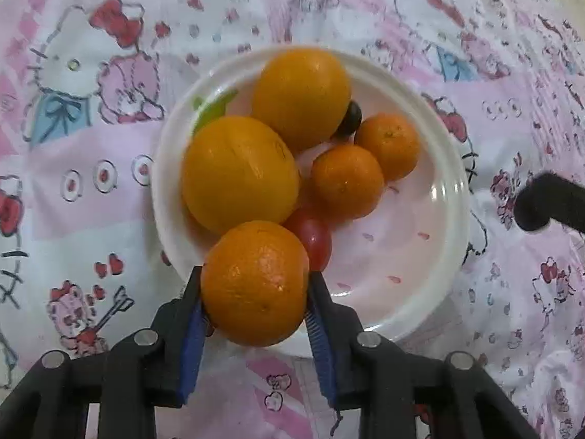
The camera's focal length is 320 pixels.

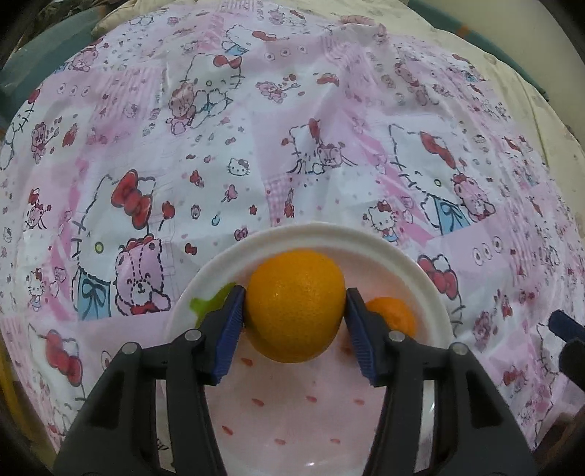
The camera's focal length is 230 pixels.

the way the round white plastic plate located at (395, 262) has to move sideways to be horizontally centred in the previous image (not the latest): left.
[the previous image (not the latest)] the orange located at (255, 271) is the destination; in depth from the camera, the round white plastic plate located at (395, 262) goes closer
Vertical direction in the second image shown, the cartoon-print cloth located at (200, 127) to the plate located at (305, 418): down.
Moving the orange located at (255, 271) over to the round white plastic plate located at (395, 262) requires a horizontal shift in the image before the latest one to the right.
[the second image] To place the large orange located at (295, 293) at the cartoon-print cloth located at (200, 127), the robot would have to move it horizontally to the left in the image.
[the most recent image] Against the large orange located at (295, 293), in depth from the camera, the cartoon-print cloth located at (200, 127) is farther.
